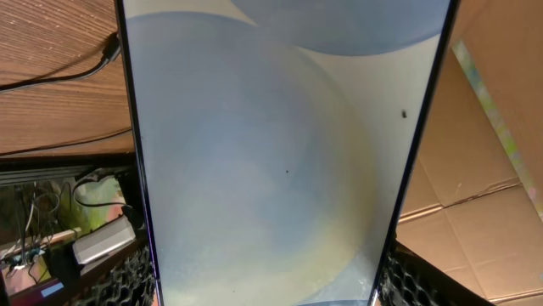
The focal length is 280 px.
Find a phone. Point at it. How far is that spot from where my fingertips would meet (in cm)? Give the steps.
Where the fingertips would meet: at (269, 251), depth ≈ 9.5 cm
Phone: at (280, 86), depth ≈ 7.1 cm
Forward = object depth - fingertip depth = 7.1 - 9.5 = -2.4 cm
Right of the fingertips ≈ 0.3 cm
Down from the fingertips ≈ -5.1 cm
Straight-line distance = √(forward² + right² + down²) = √((-2.4)² + 0.3² + (-5.1)²) = 5.6 cm
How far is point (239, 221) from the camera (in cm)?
8.6
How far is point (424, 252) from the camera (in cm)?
86.0
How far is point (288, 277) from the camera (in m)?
0.094
